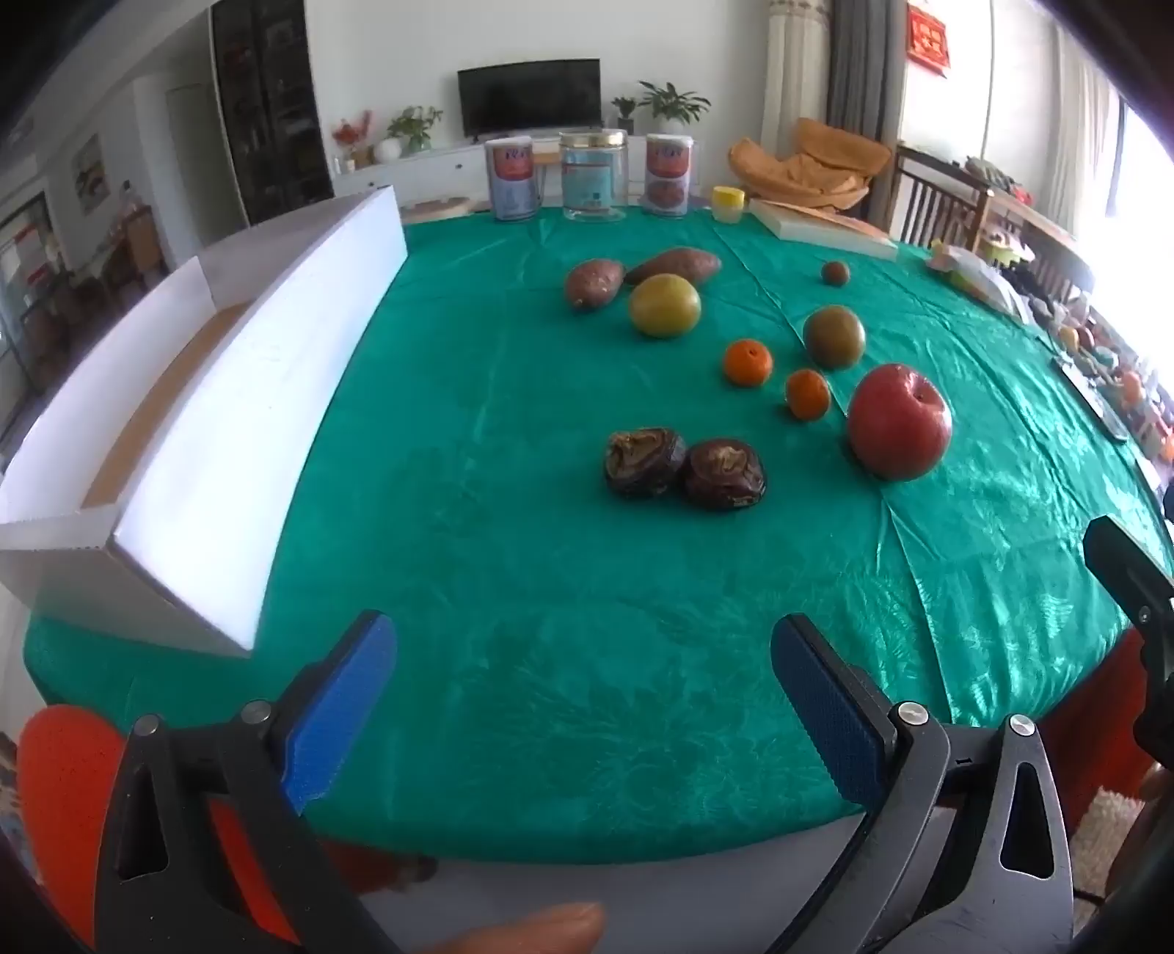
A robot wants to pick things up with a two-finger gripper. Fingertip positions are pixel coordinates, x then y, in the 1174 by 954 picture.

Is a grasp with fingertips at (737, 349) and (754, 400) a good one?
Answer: Yes

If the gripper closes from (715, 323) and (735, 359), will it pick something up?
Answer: No

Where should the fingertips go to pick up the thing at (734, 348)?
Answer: [[716, 385], [778, 368]]

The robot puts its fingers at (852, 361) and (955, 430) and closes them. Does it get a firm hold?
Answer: No

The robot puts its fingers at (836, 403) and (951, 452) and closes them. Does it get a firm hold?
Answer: Yes

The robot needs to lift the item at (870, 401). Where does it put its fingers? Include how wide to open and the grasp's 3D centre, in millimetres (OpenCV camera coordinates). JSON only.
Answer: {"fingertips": [[836, 388], [955, 470]], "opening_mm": 89, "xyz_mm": [185, -34, 217]}

